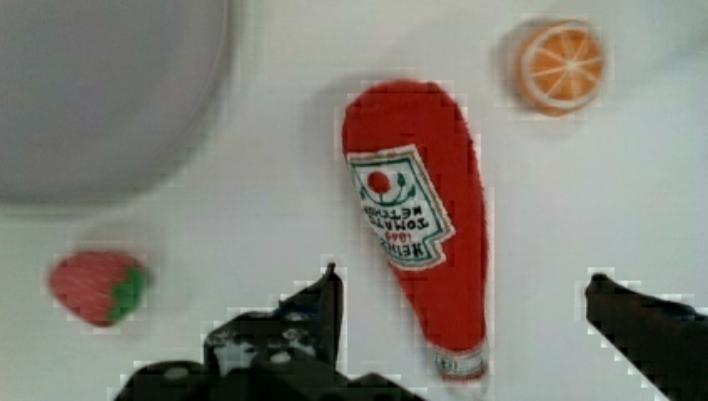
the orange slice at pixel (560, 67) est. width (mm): 48
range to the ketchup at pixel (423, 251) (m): 0.28
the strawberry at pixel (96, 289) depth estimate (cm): 29
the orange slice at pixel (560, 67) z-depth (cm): 28
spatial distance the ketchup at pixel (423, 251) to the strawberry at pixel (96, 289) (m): 0.18
